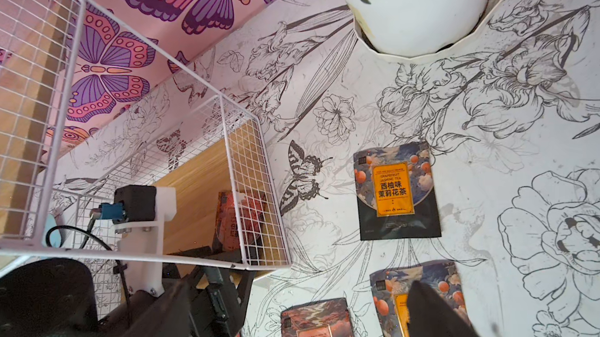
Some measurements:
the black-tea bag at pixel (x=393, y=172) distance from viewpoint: 30 cm.
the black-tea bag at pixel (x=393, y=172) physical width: 8 cm.
